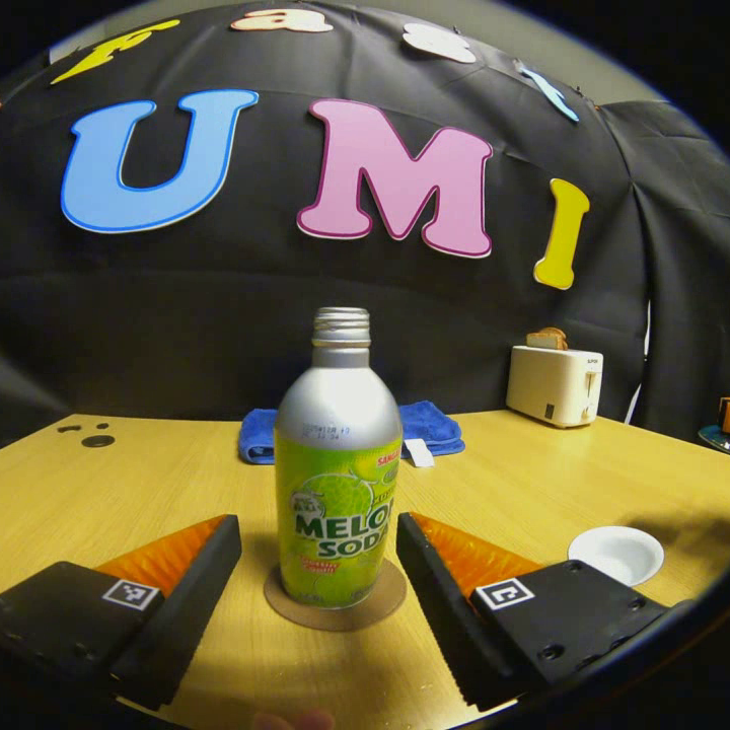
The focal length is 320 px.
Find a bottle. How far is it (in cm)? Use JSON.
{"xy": [340, 434], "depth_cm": 13.3}
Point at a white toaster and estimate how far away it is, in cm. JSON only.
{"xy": [556, 376], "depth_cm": 49.0}
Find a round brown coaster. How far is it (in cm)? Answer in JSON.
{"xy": [380, 606], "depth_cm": 15.4}
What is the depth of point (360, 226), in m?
0.443
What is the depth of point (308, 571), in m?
0.149
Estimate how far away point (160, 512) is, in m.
0.258
